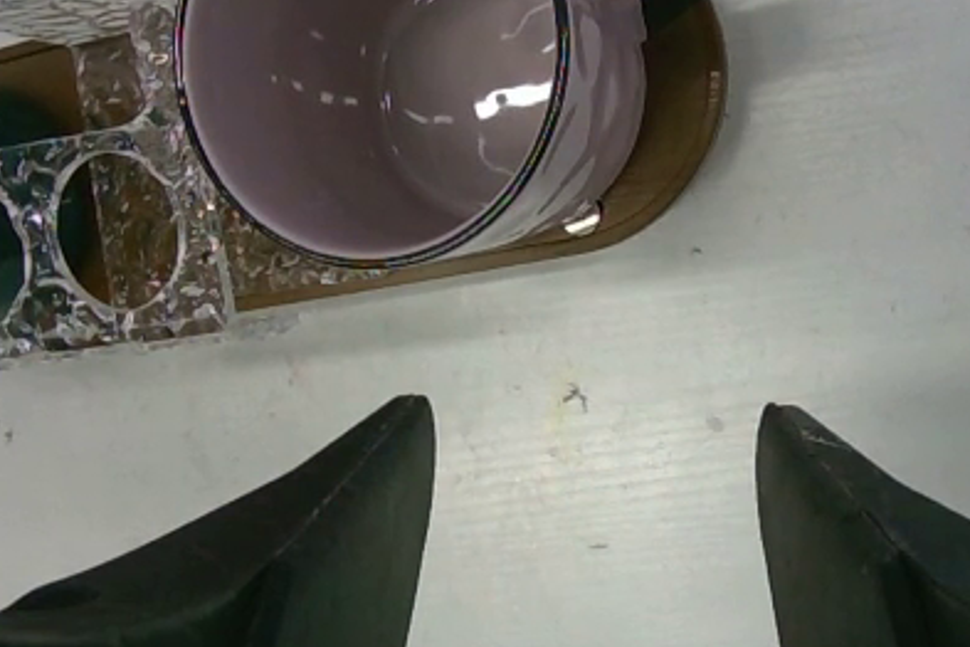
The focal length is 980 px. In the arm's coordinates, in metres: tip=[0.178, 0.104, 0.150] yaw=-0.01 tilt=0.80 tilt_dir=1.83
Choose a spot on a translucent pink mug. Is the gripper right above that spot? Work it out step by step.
Translucent pink mug: at (408, 55)
Where the gripper would land: (731, 312)
Error right in the picture: about -0.086 m
Error up in the picture: about 0.073 m
Picture right, in the arm's axes = (cos(yaw), sin(yaw)) = (cos(-0.01), sin(-0.01)) = (1.000, -0.010)
Picture up, in the arm's axes = (-sin(yaw), cos(yaw)) = (0.010, 1.000)
Move = error right * picture right + error up * picture up = -0.086 * (1.000, -0.010) + 0.073 * (0.010, 1.000) = (-0.085, 0.074) m
Goal = tip + move = (0.178, 0.104) + (-0.085, 0.074) = (0.093, 0.178) m
Length of the move = sqrt((-0.085)^2 + 0.074^2) = 0.113 m
Lined up (within 0.02 m)? 0.113 >= 0.02, so no
